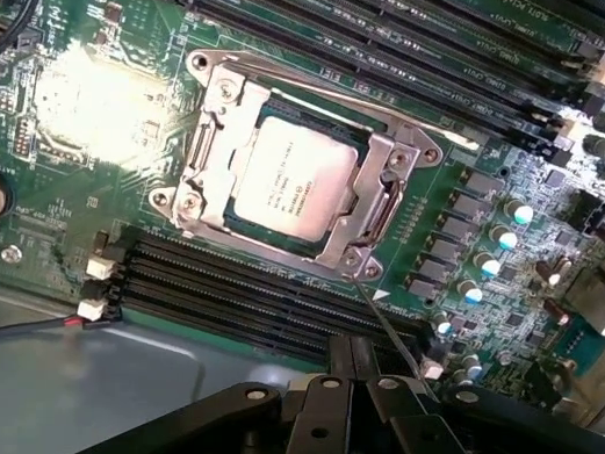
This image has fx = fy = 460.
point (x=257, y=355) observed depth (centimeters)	21.6
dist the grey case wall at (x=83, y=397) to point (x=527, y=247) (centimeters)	18.9
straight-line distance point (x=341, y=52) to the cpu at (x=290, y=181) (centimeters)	5.0
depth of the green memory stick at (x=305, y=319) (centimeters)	not in this picture
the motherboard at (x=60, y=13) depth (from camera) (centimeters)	15.8
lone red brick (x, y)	not found
